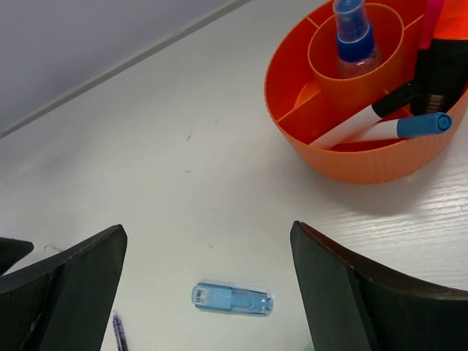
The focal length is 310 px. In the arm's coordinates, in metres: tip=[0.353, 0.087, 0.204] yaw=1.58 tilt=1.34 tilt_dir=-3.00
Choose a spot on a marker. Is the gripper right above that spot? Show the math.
Marker: at (430, 124)
Going straight down, the gripper lands at: (309, 279)
Offset right in the image ≈ 0.109 m
Offset up in the image ≈ 0.059 m
Image right, in the arm's axes = (cos(yaw), sin(yaw)) = (cos(1.58), sin(1.58)) = (-0.009, 1.000)
Image up, in the arm's axes = (-sin(yaw), cos(yaw)) = (-1.000, -0.009)
Move = offset right * image right + offset up * image up = 0.109 * (-0.009, 1.000) + 0.059 * (-1.000, -0.009) = (-0.060, 0.108) m
Goal = tip + move = (0.353, 0.087) + (-0.060, 0.108) = (0.293, 0.195) m
Distance to move = sqrt((-0.060)^2 + 0.108^2) = 0.124 m
Lined up (within 0.02 m)? 0.124 >= 0.02, so no
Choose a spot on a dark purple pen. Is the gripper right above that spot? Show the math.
Dark purple pen: at (117, 321)
Going straight down, the gripper lands at: (309, 279)
Offset right in the image ≈ -0.241 m
Offset up in the image ≈ -0.032 m
Image right, in the arm's axes = (cos(yaw), sin(yaw)) = (cos(1.58), sin(1.58)) = (-0.009, 1.000)
Image up, in the arm's axes = (-sin(yaw), cos(yaw)) = (-1.000, -0.009)
Move = offset right * image right + offset up * image up = -0.241 * (-0.009, 1.000) + (-0.032) * (-1.000, -0.009) = (0.034, -0.241) m
Goal = tip + move = (0.353, 0.087) + (0.034, -0.241) = (0.387, -0.154) m
Distance to move = sqrt(0.034^2 + (-0.241)^2) = 0.243 m
Lined up (within 0.02 m)? 0.243 >= 0.02, so no
